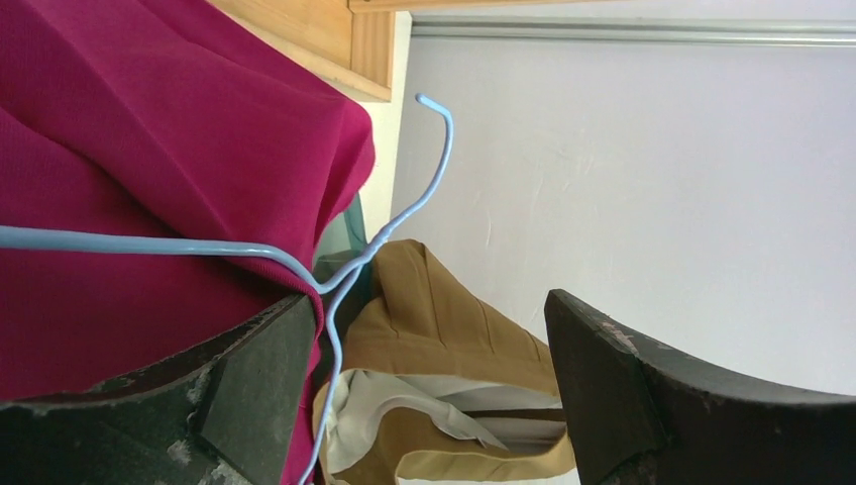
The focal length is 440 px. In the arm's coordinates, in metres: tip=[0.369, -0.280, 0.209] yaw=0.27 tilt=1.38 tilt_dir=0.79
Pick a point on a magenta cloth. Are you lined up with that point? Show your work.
Magenta cloth: at (177, 136)
Spot straight below the gripper: (261, 281)
Offset right in the image ≈ 0.014 m, after correcting for the viewing angle (in raw pixels, the point is left of the landing spot)
Offset up in the image ≈ 0.050 m
Image right, in the arm's axes = (cos(yaw), sin(yaw)) = (cos(0.27), sin(0.27)) = (0.964, 0.267)
Image up, in the arm's axes = (-sin(yaw), cos(yaw)) = (-0.267, 0.964)
Move = offset right · image right + offset up · image up = 0.014 · (0.964, 0.267) + 0.050 · (-0.267, 0.964) = (0.000, 0.052) m
New position = tip + move = (0.369, -0.280) + (0.000, 0.052) = (0.369, -0.228) m
Length of the move = √(0.000² + 0.052²) = 0.052 m
Lined up (within 0.02 m)? 0.052 ≥ 0.02, so no
